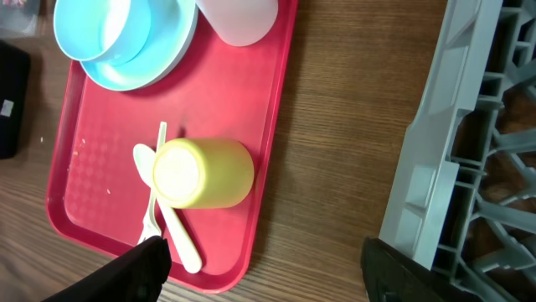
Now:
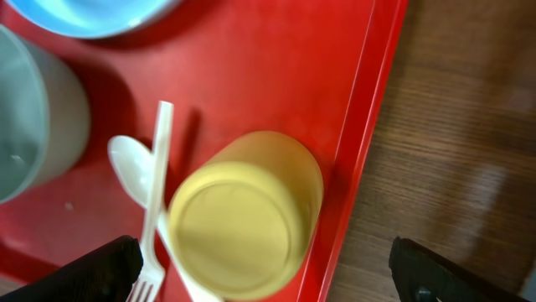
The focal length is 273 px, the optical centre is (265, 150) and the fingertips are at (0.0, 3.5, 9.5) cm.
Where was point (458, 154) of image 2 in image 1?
[332, 143]
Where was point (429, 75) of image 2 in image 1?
[311, 98]
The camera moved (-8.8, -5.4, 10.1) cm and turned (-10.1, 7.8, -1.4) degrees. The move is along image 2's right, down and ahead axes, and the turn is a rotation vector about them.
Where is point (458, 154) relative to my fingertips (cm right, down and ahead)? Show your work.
Match in image 1: (332, 143)
Lens distortion: small
With the camera's turn undone = (332, 143) rotated by (10.1, -7.8, 1.4) degrees = (295, 96)
Parallax in x = 295 - 458 = -163 px
Pixels from centre = 295 - 265 = 30 px
Depth = (focal length * move right - pixels from centre * move ahead) / parallax = (273 * (-8.8) - 30 * 10.1) / (-163) = (-2402.4 - 303) / (-163) = -2705.4 / (-163) = 16.6 cm
Right of the camera ≈ 11.9 cm
Down from the camera ≈ 0.3 cm
From the fingertips = (right, down, depth) - fingertips = (11.9, 0.3, 16.6) - (0.0, 3.5, 9.5) = (11.9, -3.2, 7.1) cm
Would closing now pinch that exact spot? no
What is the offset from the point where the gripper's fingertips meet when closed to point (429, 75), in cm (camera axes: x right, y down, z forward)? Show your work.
Match in image 1: (311, 98)
Lens distortion: small
With the camera's turn undone = (311, 98) rotated by (10.1, -7.8, 1.4) degrees = (277, 48)
Parallax in x = 277 - 429 = -152 px
Pixels from centre = 277 - 265 = 12 px
Depth = (focal length * move right - pixels from centre * move ahead) / parallax = (273 * (-8.8) - 12 * 10.1) / (-152) = (-2402.4 - 121.2) / (-152) = -2523.6 / (-152) = 16.6 cm
Right of the camera = (x - centre x) * depth / focal length = (429 - 265) * 16.6 / 273 = 10.0 cm
Down from the camera = (y - centre y) * depth / focal length = (75 - 150) * 16.6 / 273 = -4.6 cm
From the fingertips = (right, down, depth) - fingertips = (10.0, -4.6, 16.6) - (0.0, 3.5, 9.5) = (10.0, -8.1, 7.1) cm
Would closing now pinch that exact spot? no
